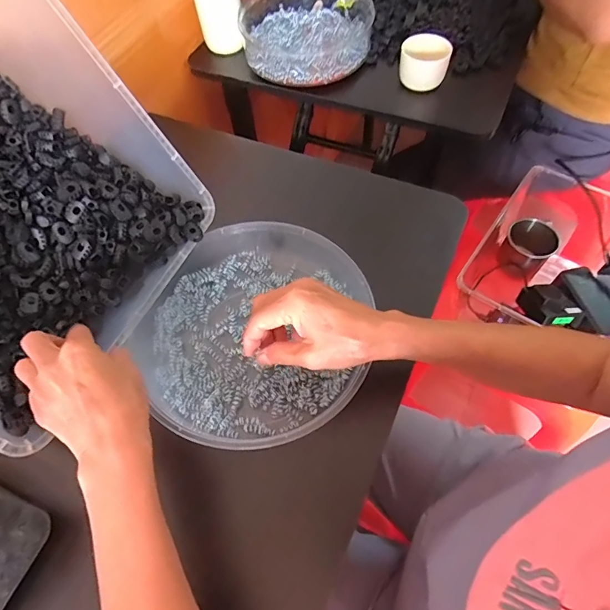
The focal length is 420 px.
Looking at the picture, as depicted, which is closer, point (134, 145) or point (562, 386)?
point (562, 386)

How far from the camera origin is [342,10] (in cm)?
69.5

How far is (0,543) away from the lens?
30.1cm

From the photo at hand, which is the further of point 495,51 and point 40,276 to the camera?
point 495,51

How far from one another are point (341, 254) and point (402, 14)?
0.536 metres

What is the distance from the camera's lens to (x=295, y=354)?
1.107 feet

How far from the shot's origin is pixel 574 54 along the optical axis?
67.6 centimetres

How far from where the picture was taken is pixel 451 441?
0.532m

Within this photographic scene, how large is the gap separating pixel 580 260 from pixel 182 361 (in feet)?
2.513

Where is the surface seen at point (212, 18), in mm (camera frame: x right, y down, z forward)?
(-143, -443, 649)

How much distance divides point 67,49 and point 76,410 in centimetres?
29.5

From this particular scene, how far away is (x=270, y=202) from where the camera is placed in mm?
598

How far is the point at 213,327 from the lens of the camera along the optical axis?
0.432 m

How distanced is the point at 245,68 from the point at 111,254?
42.1cm

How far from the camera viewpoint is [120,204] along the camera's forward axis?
418 millimetres

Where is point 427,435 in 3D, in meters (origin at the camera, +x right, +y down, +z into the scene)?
(0.157, 0.168, 0.541)

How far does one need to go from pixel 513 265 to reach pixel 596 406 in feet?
1.428

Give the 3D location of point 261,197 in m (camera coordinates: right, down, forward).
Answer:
(-0.062, -0.155, 0.603)

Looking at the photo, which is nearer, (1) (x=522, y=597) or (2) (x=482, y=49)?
(1) (x=522, y=597)

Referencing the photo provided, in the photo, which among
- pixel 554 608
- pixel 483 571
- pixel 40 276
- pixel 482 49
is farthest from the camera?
pixel 482 49

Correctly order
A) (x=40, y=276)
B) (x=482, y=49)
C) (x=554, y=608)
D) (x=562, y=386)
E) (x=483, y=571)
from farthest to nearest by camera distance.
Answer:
(x=482, y=49), (x=40, y=276), (x=562, y=386), (x=483, y=571), (x=554, y=608)

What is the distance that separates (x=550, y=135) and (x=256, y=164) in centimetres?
58.5

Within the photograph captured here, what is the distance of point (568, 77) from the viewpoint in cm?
72.1
